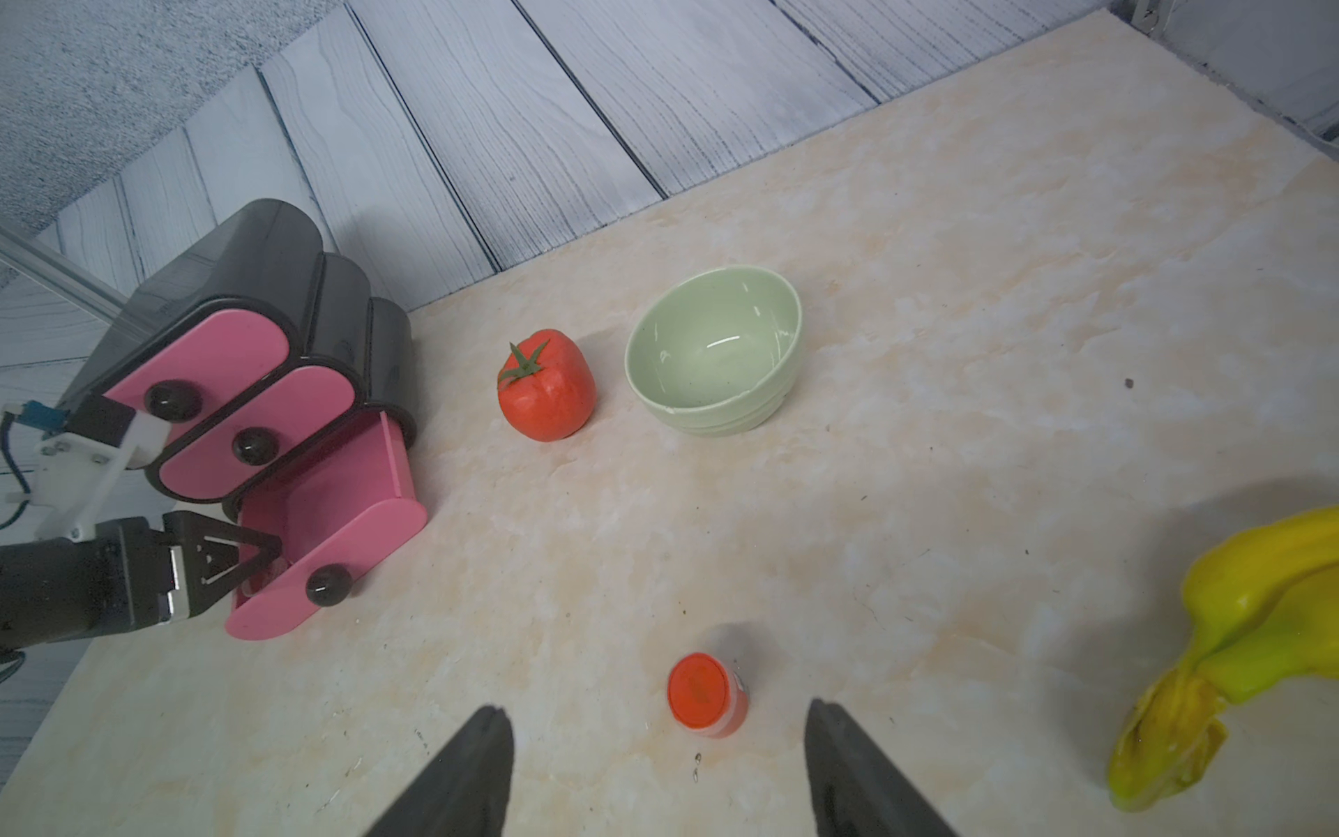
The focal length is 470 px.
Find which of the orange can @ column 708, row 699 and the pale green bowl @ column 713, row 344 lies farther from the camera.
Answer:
The pale green bowl
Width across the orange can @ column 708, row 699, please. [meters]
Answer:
0.04 m
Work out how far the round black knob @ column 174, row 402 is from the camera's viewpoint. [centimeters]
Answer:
34 cm
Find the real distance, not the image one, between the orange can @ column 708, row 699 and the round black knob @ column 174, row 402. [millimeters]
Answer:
416 mm
